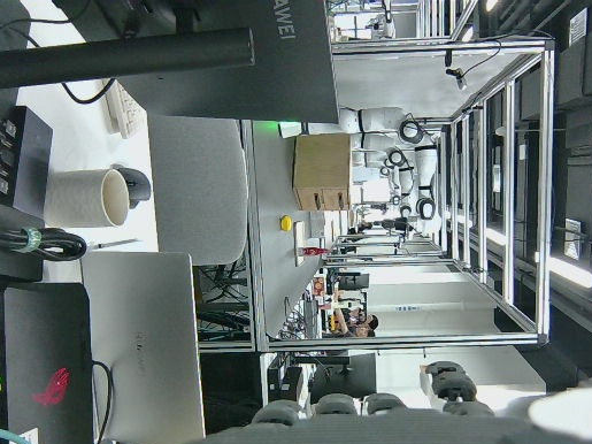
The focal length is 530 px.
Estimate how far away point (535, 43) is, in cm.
189.8
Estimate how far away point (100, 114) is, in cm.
89.7
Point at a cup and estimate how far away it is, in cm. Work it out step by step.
Location: (82, 198)
Endpoints: (86, 170), (86, 227)
Span in the image = 227 − 170 = 57 px
True span ≈ 8.1 cm
Depth = focal length × true span / span in the image = 530 × 8.1 / 57 = 75.3 cm
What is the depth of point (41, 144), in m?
0.75
